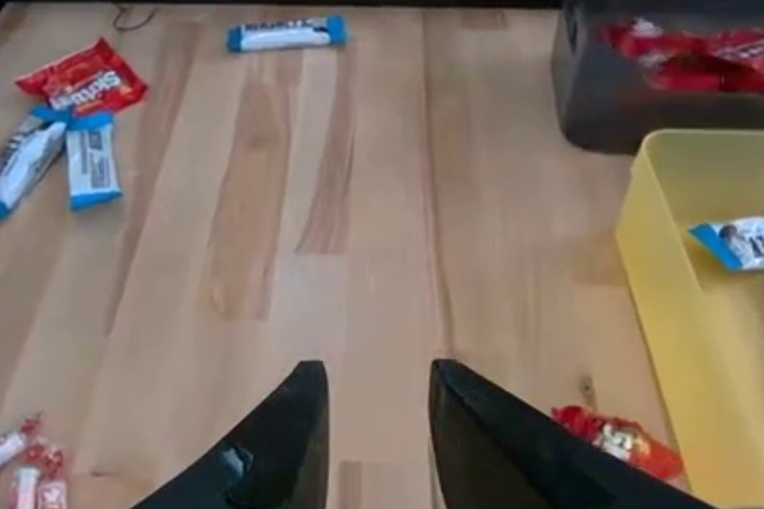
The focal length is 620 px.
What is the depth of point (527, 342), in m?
0.338
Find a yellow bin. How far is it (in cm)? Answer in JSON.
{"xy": [759, 394], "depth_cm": 31.8}
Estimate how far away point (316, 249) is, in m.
0.378
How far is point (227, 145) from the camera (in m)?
0.434
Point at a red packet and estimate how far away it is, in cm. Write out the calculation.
Location: (611, 433)
Endpoints: (562, 408), (681, 467)
Apparent span = √((681 - 562)² + (467 - 408)²) = 133 px
Physical span ≈ 6.1 cm
Depth = focal length · physical span / apparent span = 620 · 6.1 / 133 = 28.4 cm
